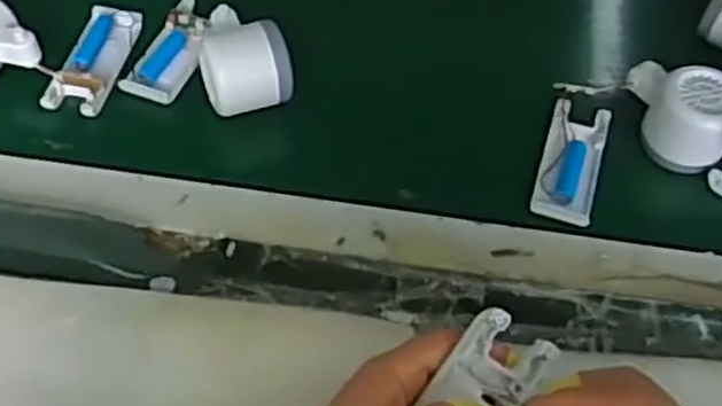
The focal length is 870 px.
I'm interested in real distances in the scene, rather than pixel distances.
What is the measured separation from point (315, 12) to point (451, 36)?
0.212 m

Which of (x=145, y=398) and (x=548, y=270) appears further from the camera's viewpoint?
(x=548, y=270)

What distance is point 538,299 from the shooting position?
0.545 metres

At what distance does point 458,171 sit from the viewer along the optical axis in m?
1.110

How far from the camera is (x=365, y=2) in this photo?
44.78 inches

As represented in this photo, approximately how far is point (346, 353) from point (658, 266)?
21.2 cm

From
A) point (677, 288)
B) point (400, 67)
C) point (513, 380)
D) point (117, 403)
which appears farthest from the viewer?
point (400, 67)

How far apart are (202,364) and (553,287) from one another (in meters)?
0.222

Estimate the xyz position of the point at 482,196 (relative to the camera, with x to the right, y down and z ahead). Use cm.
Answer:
(15.0, -0.8, 108.7)

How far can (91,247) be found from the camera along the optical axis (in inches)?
21.23

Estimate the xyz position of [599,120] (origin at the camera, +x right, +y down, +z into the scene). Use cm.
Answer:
(17.0, -5.9, 62.9)

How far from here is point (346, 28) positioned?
116.8cm

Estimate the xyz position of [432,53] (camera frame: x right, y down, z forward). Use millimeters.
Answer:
(89, -188, 1100)

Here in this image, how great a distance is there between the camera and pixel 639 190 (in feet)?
1.992

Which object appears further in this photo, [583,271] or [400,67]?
[400,67]

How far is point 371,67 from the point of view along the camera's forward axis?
1.159 metres

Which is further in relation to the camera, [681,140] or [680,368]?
[681,140]

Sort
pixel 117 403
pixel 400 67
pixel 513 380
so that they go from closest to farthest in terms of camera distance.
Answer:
pixel 513 380 → pixel 117 403 → pixel 400 67

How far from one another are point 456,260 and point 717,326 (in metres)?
0.164

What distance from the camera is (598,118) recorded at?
630mm

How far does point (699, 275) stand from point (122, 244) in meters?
0.367

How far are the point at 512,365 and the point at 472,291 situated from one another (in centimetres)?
14.6

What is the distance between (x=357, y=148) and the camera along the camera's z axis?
1203 mm
